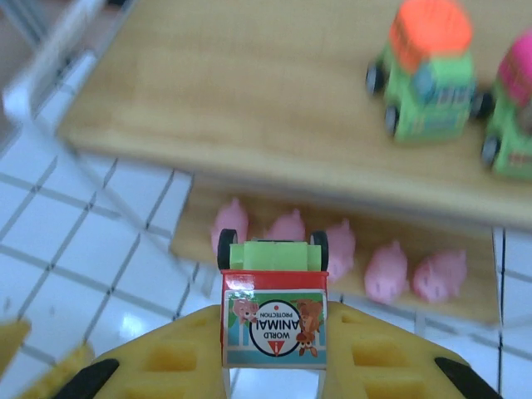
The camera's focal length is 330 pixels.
Hauling the orange-topped vehicle over to the pink-topped truck, which side of the orange-topped vehicle is the leading side, left or right?
=> right
Imagine wiping the image blank with a sideways stroke beginning at the left border. Does the orange-topped vehicle vanish ahead of the centre point?
=> no
